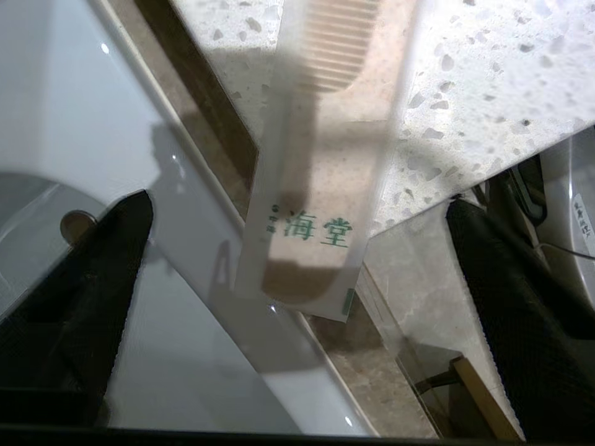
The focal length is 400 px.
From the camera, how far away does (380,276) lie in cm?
109.8

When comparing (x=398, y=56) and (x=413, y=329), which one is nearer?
(x=398, y=56)

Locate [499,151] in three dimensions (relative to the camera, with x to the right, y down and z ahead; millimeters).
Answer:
(58, -21, 120)

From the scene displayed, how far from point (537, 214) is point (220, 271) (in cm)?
70.2

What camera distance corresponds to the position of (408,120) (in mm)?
116

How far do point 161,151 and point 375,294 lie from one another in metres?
0.88

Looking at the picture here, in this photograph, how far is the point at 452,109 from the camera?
115 mm

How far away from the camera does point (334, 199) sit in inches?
4.79

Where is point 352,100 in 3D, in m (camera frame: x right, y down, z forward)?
(0.015, -0.034, 0.112)

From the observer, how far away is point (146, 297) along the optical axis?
2.715 feet

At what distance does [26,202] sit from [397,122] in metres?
0.81

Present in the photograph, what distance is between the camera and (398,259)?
108.5cm

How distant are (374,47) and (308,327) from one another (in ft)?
1.18

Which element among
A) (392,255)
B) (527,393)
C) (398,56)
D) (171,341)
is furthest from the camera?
(392,255)

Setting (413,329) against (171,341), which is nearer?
(171,341)

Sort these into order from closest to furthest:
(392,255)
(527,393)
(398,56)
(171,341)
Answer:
(527,393) < (398,56) < (171,341) < (392,255)

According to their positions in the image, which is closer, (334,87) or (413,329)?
(334,87)

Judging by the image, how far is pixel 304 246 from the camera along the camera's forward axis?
126 mm

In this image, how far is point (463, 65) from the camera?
11.2 cm

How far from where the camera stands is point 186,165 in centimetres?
35.1

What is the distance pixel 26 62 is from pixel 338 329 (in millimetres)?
380

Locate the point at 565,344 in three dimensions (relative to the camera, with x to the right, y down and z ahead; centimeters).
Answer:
(4.9, 2.2, 7.7)

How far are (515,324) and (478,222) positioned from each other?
3.0 cm
